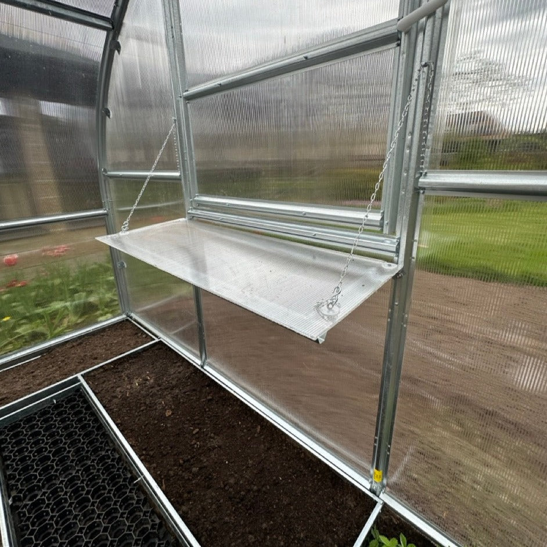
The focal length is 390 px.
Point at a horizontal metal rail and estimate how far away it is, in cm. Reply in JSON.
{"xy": [267, 413], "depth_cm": 147.9}
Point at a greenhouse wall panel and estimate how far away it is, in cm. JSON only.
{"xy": [297, 135], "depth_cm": 110.2}
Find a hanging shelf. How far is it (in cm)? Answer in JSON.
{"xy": [257, 270], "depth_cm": 107.4}
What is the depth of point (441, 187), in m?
0.841
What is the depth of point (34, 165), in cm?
177.9
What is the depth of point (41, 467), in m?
1.302
